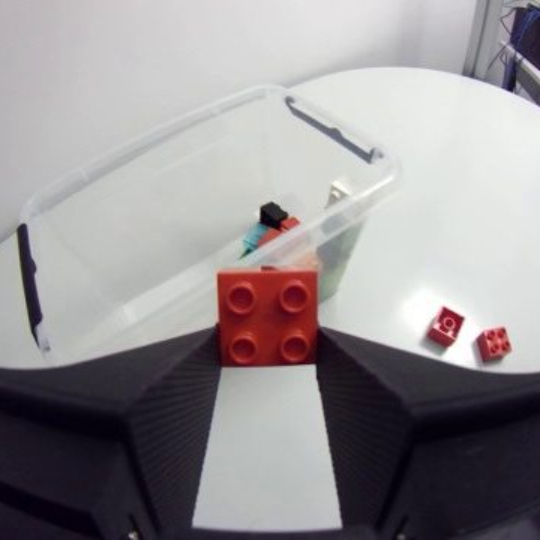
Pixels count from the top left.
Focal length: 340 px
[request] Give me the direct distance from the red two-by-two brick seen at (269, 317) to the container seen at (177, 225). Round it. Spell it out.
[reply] eleven inches
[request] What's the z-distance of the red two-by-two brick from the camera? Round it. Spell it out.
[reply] four inches
